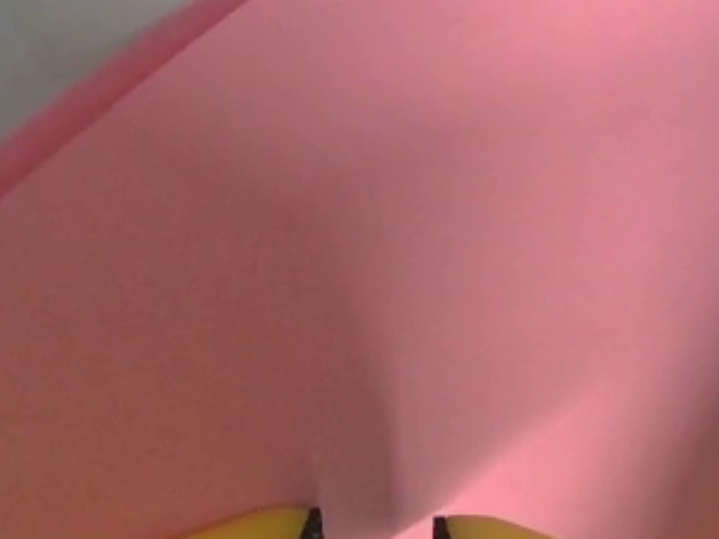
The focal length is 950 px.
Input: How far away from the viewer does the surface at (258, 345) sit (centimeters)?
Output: 8.4
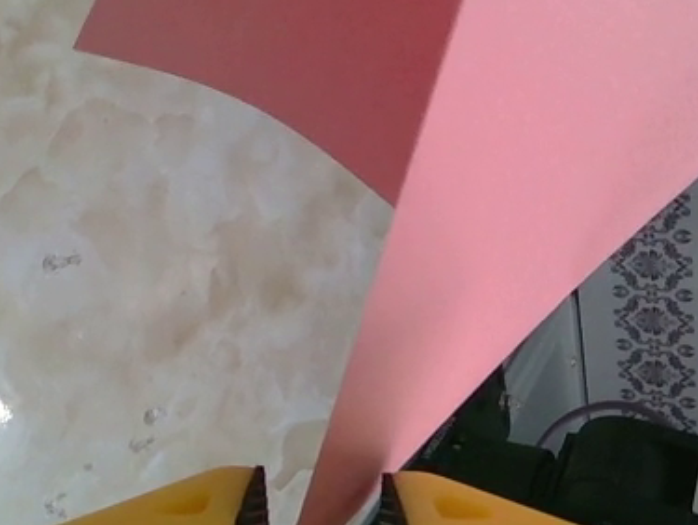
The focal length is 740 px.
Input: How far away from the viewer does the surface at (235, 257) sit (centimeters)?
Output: 30.4
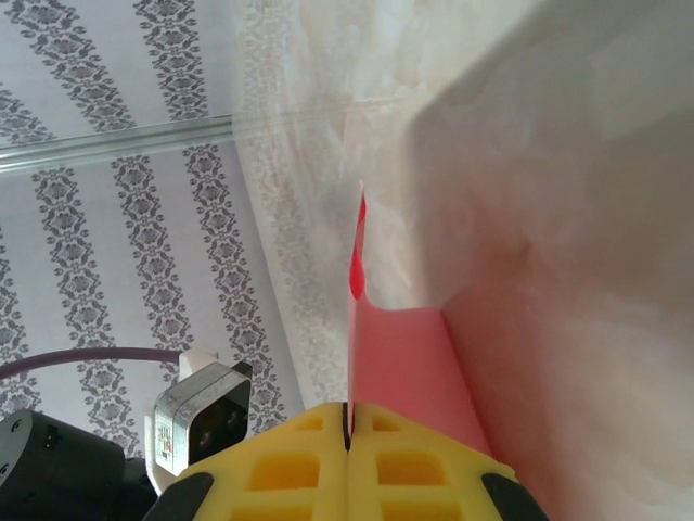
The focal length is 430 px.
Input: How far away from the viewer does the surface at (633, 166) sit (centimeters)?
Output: 8.1
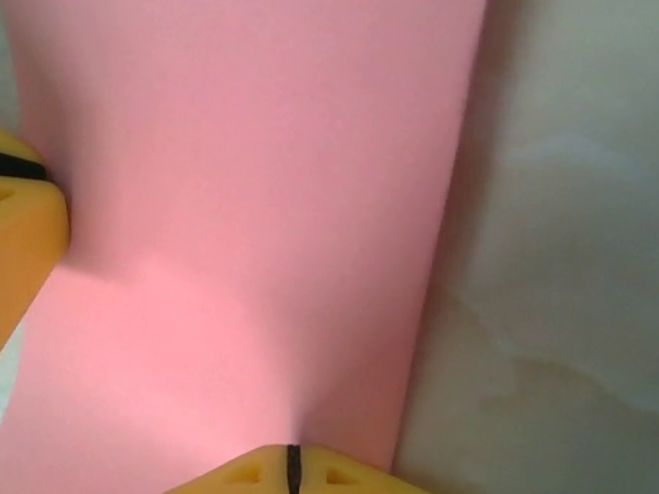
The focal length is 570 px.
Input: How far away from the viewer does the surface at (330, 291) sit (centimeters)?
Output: 8.3
